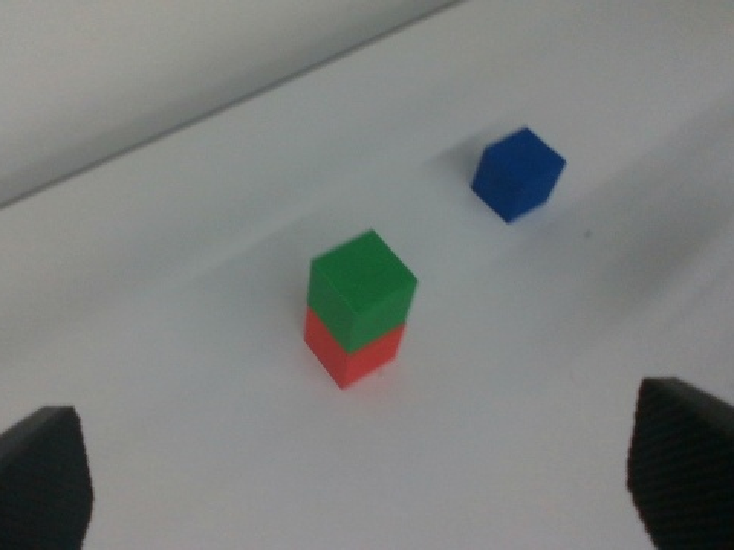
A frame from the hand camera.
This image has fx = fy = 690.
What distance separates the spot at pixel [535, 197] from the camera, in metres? 0.613 m, roughly.
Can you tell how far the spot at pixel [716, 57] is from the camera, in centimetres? Its depth is about 80.1 cm.
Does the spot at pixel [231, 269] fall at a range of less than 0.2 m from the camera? No.
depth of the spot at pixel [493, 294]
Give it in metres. Estimated at 0.573 m.
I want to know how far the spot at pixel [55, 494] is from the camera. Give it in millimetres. Around 105 mm.
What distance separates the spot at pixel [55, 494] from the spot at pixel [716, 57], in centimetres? I get 86.7 cm.
